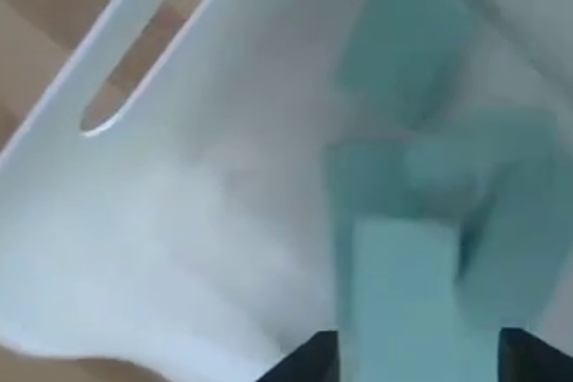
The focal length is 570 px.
> Question for the scene: gripper goes 1.7 inches ahead in its facing direction — is the teal block seen at (416,25) still beyond it? (yes/no)
Yes.
> Is the teal block seen at (416,25) on the gripper's line, within 1.2 inches? (yes/no)
No.
> How far left or right should I steer the arm to line up with the white bin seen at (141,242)? Reply in plain English.
The sideways correction needed to align the end effector with the white bin is 3.5 inches to the left.
> Would the hand remain short of the white bin following a 1 inch forward move along its axis? (yes/no)
Yes.
